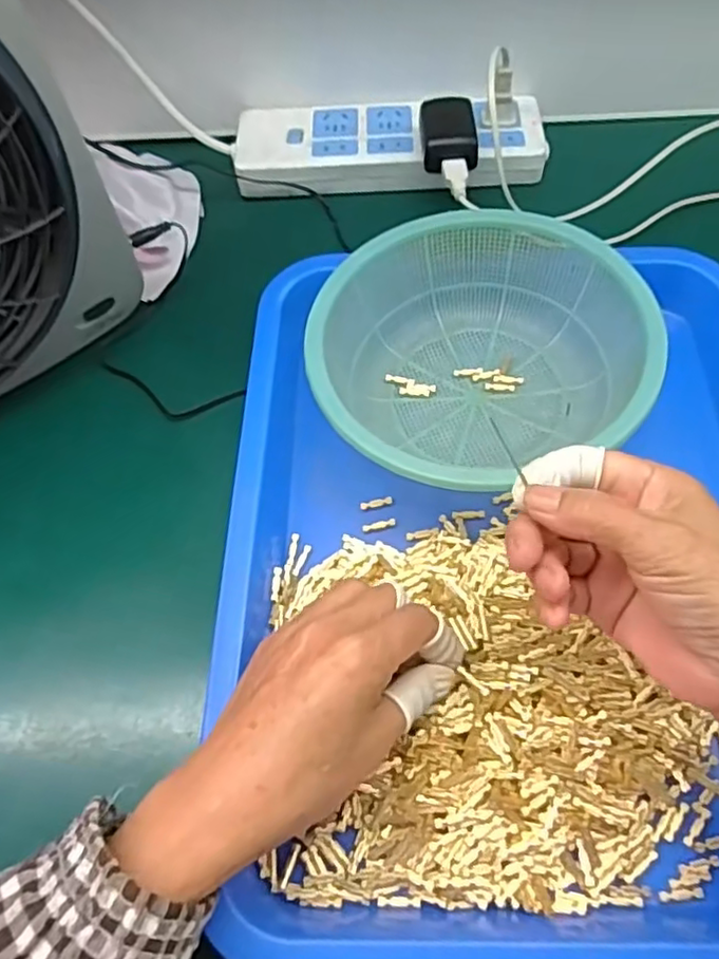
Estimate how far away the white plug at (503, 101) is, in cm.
48.8
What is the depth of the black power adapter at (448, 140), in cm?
48.0
